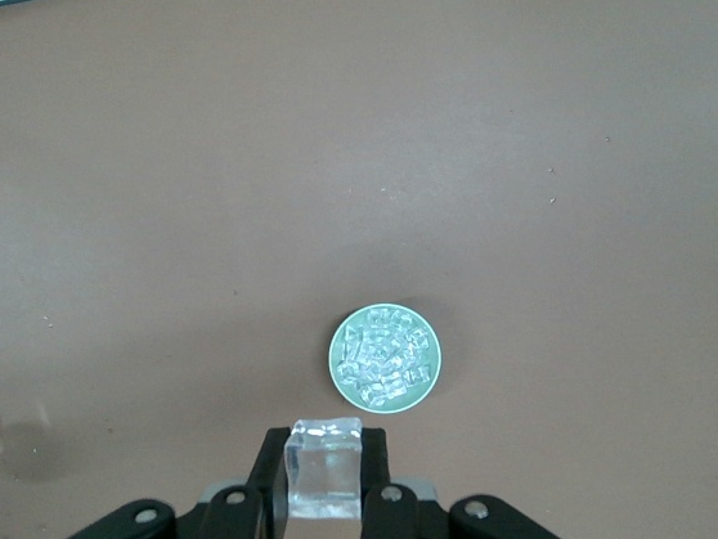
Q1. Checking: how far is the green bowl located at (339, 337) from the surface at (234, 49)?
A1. Around 378 mm.

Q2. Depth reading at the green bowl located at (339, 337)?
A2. Around 603 mm.

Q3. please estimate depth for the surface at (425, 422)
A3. Around 650 mm.

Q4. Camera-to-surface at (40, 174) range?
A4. Around 626 mm.

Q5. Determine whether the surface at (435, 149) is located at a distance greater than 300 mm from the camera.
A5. Yep.

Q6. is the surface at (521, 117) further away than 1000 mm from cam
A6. Nope.

